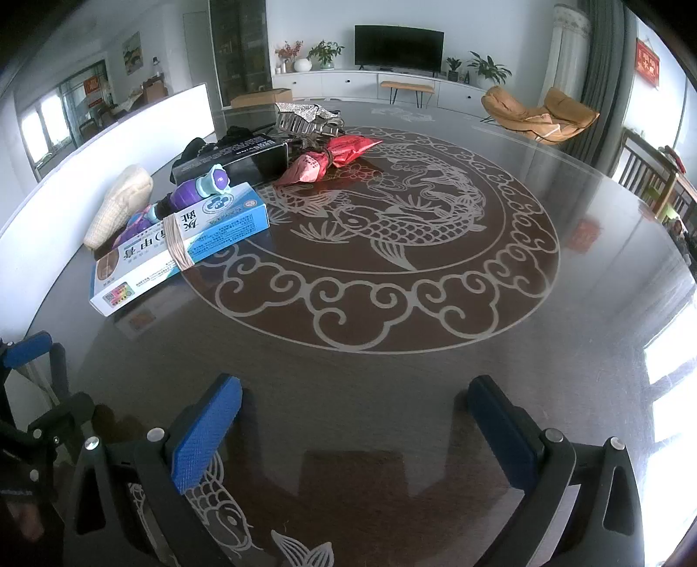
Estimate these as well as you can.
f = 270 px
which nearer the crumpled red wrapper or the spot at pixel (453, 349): spot at pixel (453, 349)
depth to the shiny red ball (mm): Not in view
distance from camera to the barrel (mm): Not in view
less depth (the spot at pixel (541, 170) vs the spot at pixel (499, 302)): spot at pixel (499, 302)
